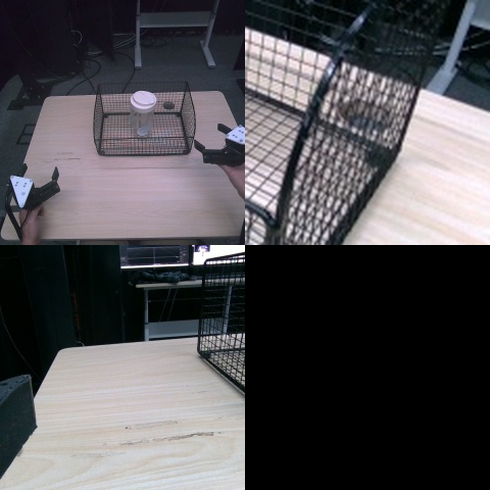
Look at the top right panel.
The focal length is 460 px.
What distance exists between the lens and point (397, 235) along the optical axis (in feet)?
1.026

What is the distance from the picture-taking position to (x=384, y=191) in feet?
1.134

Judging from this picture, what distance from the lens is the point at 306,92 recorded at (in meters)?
0.406

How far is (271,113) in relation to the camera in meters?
0.383

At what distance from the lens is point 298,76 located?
0.447 metres

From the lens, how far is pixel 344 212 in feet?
0.905

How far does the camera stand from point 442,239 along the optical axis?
0.321m

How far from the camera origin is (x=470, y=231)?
334 mm

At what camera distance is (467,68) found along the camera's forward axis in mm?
2197
